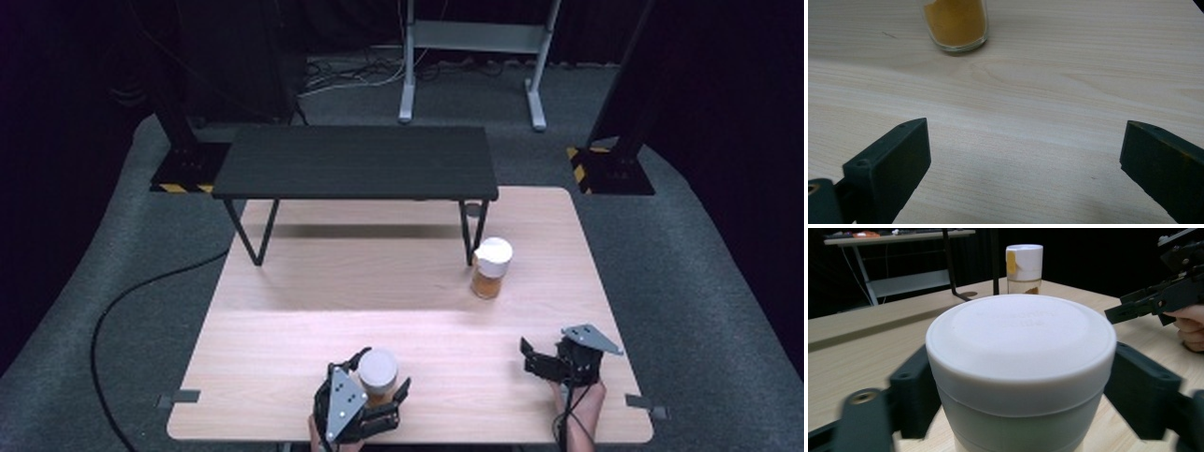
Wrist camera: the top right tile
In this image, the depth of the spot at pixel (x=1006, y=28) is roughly 26.3 cm.
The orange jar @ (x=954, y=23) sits 19.7 cm from the camera.
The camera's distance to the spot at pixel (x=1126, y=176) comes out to 13.8 cm.
